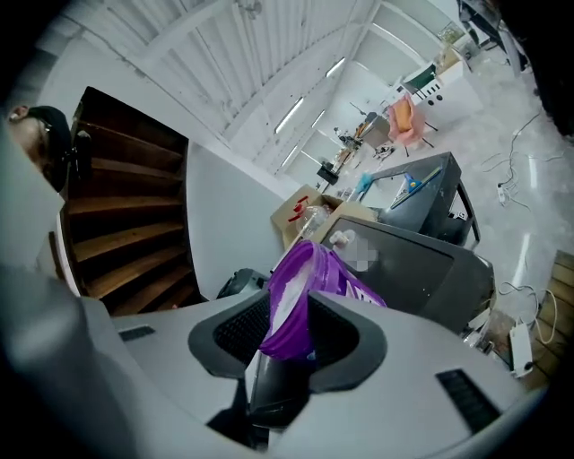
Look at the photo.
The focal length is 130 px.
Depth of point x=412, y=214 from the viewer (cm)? approximately 48.9 centimetres
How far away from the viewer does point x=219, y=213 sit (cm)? approximately 143.9 centimetres
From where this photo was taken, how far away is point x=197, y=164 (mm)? approximately 1339 millimetres
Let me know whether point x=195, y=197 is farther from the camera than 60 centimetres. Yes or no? yes
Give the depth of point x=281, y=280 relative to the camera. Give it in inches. approximately 9.9 inches
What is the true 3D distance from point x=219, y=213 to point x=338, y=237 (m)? approximately 1.473 metres
